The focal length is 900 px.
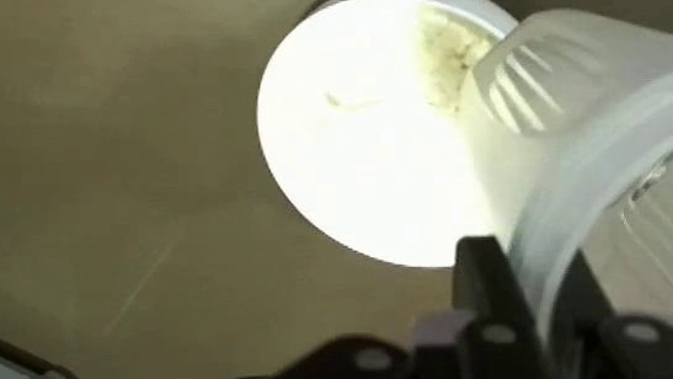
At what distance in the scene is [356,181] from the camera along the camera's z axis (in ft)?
1.651

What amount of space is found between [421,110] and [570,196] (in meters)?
0.318

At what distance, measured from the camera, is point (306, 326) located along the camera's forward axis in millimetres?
665

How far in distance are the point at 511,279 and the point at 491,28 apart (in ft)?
0.966

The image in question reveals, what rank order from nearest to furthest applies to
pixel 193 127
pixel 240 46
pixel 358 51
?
pixel 358 51
pixel 240 46
pixel 193 127

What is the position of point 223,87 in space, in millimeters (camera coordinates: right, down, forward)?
(-70, -63, 567)

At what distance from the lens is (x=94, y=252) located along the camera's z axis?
0.682 metres

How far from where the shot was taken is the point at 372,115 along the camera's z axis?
0.478 m

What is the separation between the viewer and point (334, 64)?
46.3 cm

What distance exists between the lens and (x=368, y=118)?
481mm

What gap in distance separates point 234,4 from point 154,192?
0.163 meters

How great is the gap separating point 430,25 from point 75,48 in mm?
254

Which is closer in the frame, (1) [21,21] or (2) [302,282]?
(1) [21,21]

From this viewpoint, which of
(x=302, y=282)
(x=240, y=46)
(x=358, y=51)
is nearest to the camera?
(x=358, y=51)

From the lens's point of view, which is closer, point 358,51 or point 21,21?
point 358,51

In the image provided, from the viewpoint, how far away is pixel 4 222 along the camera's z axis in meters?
0.689

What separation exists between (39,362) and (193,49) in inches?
14.31

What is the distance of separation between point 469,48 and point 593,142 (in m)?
0.288

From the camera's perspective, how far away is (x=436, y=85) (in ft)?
1.511

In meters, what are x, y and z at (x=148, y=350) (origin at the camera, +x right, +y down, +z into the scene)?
(-0.152, 0.130, 0.730)

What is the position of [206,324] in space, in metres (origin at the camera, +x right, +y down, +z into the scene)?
(-0.100, 0.104, 0.692)

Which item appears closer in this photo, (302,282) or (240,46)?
(240,46)

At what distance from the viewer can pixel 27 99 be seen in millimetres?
615
